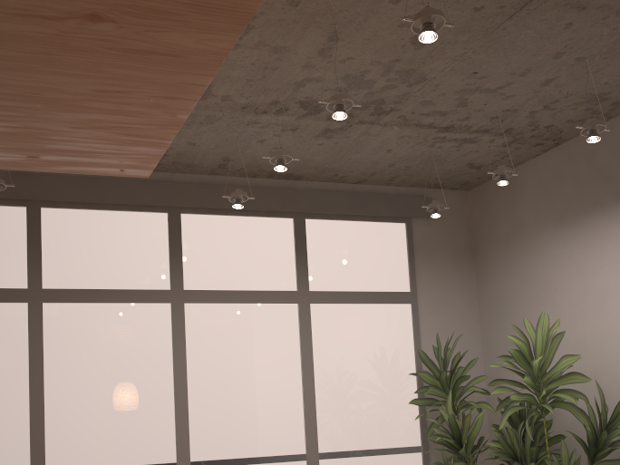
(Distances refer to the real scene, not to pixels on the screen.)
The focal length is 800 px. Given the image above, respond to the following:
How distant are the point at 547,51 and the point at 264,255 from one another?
266 cm

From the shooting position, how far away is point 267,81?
4.66 m

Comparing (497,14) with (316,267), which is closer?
(497,14)

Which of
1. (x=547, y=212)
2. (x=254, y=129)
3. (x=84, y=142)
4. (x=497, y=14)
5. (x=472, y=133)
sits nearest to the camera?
(x=84, y=142)

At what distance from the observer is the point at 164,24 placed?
2348 millimetres

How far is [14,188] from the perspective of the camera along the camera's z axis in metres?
5.62

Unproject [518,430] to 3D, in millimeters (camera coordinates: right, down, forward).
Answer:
(1356, 1281, 5137)

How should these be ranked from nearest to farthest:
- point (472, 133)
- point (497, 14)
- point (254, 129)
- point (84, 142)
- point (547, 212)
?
point (84, 142), point (497, 14), point (254, 129), point (472, 133), point (547, 212)

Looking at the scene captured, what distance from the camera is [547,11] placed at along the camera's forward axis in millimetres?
4105

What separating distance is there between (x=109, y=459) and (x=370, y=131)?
2.91m

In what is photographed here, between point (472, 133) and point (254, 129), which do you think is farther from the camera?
point (472, 133)

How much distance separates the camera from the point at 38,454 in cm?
528

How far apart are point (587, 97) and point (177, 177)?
9.64 feet

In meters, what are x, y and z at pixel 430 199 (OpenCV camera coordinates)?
(1.02, -0.27, 6.94)

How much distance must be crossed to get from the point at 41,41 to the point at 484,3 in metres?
2.33

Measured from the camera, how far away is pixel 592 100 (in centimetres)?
528

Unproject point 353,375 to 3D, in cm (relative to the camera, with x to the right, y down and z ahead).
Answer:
(35, 114, 633)

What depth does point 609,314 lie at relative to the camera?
5521 millimetres

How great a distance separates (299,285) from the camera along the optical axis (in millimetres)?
6326

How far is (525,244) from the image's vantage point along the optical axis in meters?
6.40

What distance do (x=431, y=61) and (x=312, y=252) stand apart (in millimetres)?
2271

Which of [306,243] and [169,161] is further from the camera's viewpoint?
[306,243]

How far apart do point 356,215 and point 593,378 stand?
2244 mm
